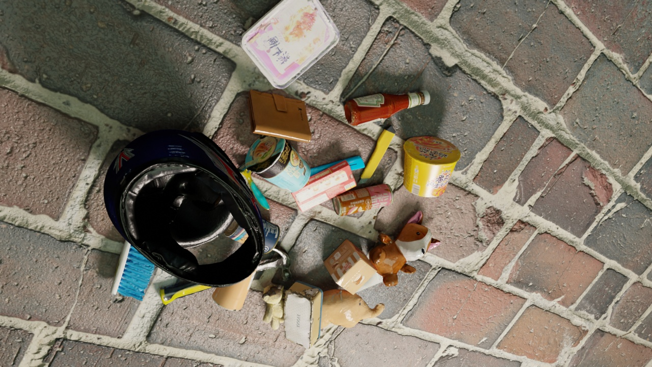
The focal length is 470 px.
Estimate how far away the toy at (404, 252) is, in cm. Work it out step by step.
Edge pixels: (374, 266), (430, 231)
Physical size parallel to the image plane ≈ 18.1 cm
Size in pixels = √((430 - 374)² + (266 - 231)²) = 66 px
Distance = focal length × physical size / size in pixels = 470 × 18.1 / 66 = 128.9 cm
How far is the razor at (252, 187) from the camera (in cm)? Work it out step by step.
Edge pixels: (242, 164), (267, 210)
Physical size parallel to the image plane ≈ 12.0 cm
Size in pixels = √((267 - 242)² + (210 - 164)²) = 52 px
Distance = focal length × physical size / size in pixels = 470 × 12.0 / 52 = 108.5 cm
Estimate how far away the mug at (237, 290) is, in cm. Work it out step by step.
Edge pixels: (212, 293), (255, 273)
Physical size parallel to the image plane ≈ 11.2 cm
Size in pixels = √((255 - 212)² + (293 - 273)²) = 47 px
Distance = focal length × physical size / size in pixels = 470 × 11.2 / 47 = 112.0 cm
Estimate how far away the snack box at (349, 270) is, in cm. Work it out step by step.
Edge pixels: (343, 240), (376, 284)
Physical size parallel to the image plane ≈ 14.5 cm
Size in pixels = √((376 - 343)² + (284 - 240)²) = 55 px
Distance = focal length × physical size / size in pixels = 470 × 14.5 / 55 = 123.9 cm
